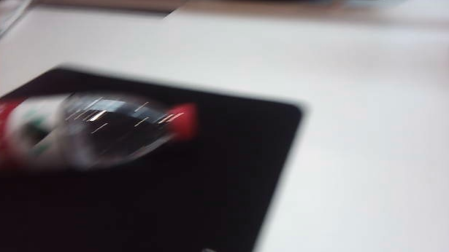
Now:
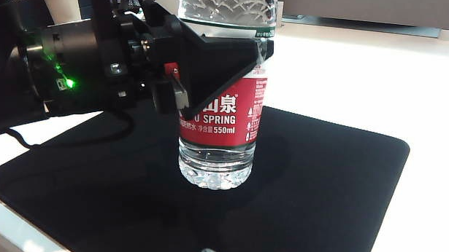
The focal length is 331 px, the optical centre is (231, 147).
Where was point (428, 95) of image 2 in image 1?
[321, 63]
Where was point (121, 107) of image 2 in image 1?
moved
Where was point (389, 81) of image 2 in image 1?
[286, 52]
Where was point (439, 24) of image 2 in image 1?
out of view
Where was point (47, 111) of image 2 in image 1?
moved
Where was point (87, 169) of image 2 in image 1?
out of view
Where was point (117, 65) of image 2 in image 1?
out of view
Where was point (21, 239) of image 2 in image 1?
out of view
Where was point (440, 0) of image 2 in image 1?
out of view
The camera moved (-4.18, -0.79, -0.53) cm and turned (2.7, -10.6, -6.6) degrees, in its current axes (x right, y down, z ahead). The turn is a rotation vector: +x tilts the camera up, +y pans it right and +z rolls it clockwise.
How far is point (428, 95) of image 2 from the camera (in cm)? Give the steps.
In image 1: (321, 63)
Lens distortion: small
Without the rotation = (321, 63) rotated by (-2.7, 10.6, 6.6) degrees = (399, 89)
Shift in x = 399 - 428 = -29 px
Pixels from centre = 399 - 231 = 168 px
Depth = (focal length * move right - pixels from centre * move ahead) / shift = (331 * (-4.18) - 168 * (-0.53)) / (-29) = (-1383.58 - (-89.04)) / (-29) = -1294.54 / (-29) = 44.6 cm
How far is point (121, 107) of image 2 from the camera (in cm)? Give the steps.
In image 1: it moved, so can't triangulate
Depth by eye ≈ 22.0 cm
